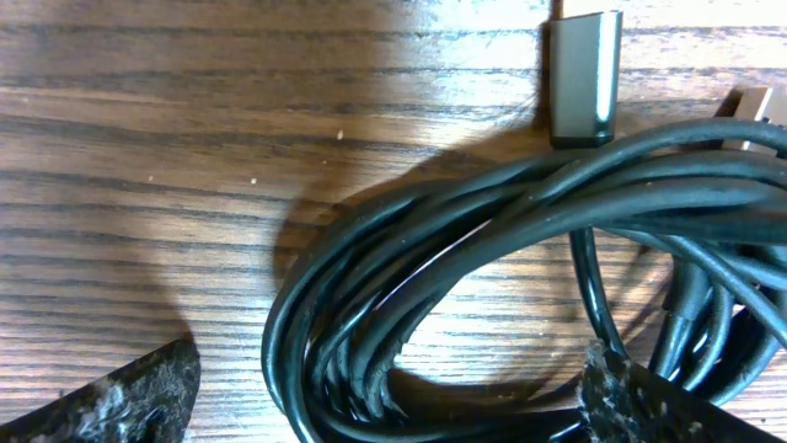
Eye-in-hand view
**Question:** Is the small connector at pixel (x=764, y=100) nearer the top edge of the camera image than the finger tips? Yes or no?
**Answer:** Yes

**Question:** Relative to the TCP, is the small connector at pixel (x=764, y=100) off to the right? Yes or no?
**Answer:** Yes

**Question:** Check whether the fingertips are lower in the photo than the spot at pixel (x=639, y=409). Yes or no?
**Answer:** No

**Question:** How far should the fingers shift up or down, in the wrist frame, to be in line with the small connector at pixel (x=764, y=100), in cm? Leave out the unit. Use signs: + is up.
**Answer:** 6.0

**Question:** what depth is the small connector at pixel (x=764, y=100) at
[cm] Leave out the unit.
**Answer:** 7.7

